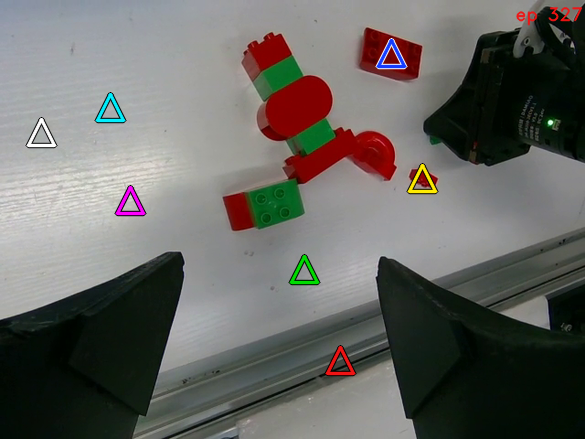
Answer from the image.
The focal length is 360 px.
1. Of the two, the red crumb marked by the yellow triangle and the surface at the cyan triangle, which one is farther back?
The red crumb marked by the yellow triangle, it's more distant.
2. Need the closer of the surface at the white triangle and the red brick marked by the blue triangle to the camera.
The surface at the white triangle.
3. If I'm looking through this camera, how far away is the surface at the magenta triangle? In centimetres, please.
29.1 cm, roughly.
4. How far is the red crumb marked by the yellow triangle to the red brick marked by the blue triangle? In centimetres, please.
Looks like 12.6 cm.
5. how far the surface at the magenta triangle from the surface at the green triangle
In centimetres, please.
16.7 cm or so.
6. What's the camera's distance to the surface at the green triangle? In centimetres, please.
Looks like 34.7 cm.
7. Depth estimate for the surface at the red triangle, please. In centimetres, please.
It's roughly 37.6 cm from the lens.
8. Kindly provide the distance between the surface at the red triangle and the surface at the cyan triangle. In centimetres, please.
Around 32.0 cm.
